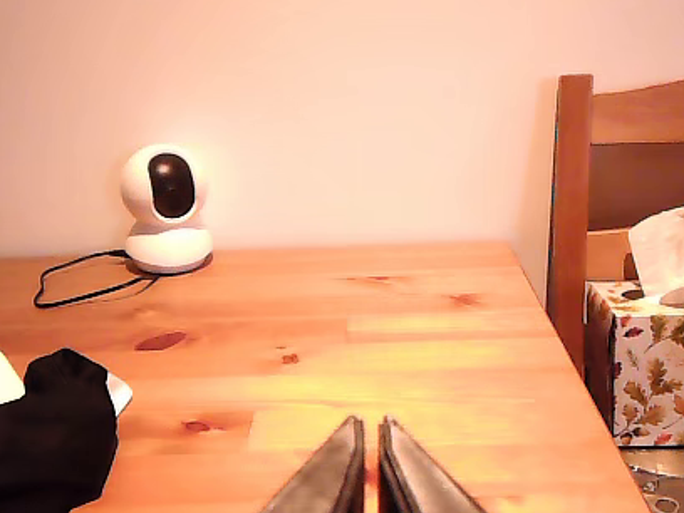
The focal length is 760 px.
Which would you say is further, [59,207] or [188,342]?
[59,207]

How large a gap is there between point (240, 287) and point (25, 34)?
33.2 cm

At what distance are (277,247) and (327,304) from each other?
0.420 feet

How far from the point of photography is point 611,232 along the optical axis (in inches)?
30.25

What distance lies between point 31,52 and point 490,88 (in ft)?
1.522

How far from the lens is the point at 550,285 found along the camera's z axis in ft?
2.636

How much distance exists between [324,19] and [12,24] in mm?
312

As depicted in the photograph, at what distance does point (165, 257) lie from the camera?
778 mm

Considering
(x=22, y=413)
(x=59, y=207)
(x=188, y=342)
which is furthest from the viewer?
(x=59, y=207)

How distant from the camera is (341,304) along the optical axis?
0.738m

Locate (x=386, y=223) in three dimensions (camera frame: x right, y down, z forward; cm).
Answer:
(4.8, -3.5, 82.0)

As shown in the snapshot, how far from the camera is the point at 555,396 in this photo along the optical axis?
56.9 cm

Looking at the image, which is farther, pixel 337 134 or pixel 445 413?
pixel 337 134

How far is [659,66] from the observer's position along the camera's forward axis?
0.746 metres

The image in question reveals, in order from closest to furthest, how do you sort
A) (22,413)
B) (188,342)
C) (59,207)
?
(22,413), (188,342), (59,207)

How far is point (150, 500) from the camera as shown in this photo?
1.438 ft

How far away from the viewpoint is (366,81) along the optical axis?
2.530 ft

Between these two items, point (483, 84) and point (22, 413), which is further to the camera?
point (483, 84)

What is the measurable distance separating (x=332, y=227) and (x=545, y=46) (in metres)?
0.282

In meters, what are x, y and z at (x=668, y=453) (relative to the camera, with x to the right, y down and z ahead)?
(0.297, 0.180, 0.689)

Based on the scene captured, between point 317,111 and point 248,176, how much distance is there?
0.102 metres

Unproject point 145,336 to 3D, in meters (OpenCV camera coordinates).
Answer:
(-0.170, 0.069, 0.661)

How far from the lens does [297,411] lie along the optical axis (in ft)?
1.779
